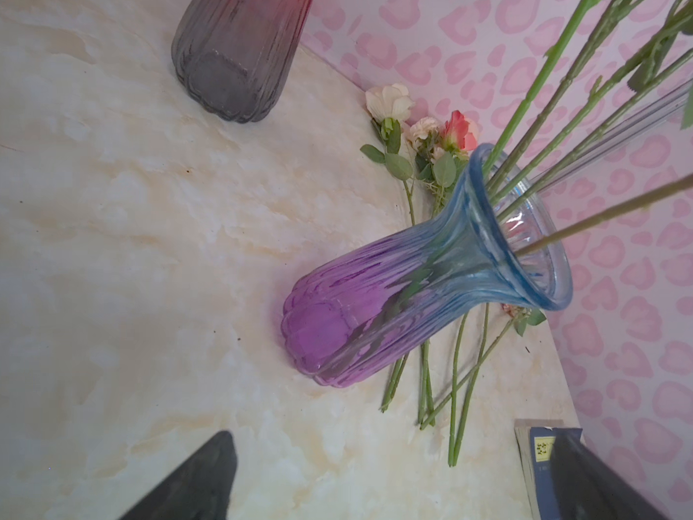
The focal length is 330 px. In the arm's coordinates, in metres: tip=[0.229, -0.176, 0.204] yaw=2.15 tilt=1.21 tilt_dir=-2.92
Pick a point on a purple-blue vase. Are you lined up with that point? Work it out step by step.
Purple-blue vase: at (384, 295)
Where the gripper would land, going straight down: (176, 485)
Error right in the image ≈ 0.066 m
Error up in the image ≈ 0.103 m
Image right, in the arm's axes = (cos(yaw), sin(yaw)) = (cos(2.15), sin(2.15)) = (-0.547, 0.837)
Image up, in the arm's axes = (-sin(yaw), cos(yaw)) = (-0.837, -0.547)
Move = error right · image right + error up · image up = 0.066 · (-0.547, 0.837) + 0.103 · (-0.837, -0.547) = (-0.122, -0.001) m
Goal = tip + move = (0.229, -0.176) + (-0.122, -0.001) = (0.107, -0.177) m
Length of the move = √((-0.122)² + (-0.001)²) = 0.122 m
Lined up (within 0.02 m)? 0.122 ≥ 0.02, so no
